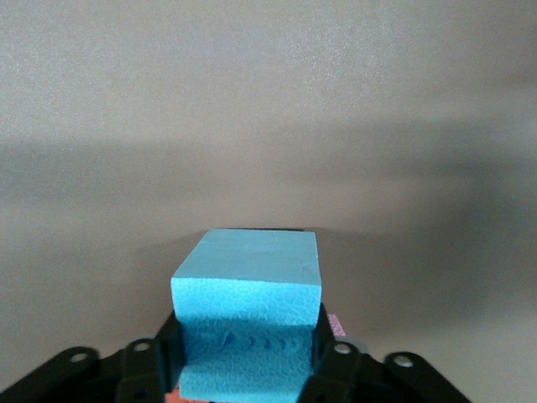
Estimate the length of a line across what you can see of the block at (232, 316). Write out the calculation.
Actual size ≈ 5.8 cm
Edge pixels: (176, 316), (317, 316)
Size in pixels = 317 - 176 = 141 px
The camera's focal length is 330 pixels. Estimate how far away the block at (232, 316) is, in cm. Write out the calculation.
Distance = focal length * actual size / size in pixels = 330 * 5.8 / 141 = 13.6 cm
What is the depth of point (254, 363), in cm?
13.5
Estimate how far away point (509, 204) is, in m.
0.204
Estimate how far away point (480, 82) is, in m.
0.180
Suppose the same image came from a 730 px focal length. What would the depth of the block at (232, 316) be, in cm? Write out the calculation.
Distance = focal length * actual size / size in pixels = 730 * 5.8 / 141 = 30.0 cm
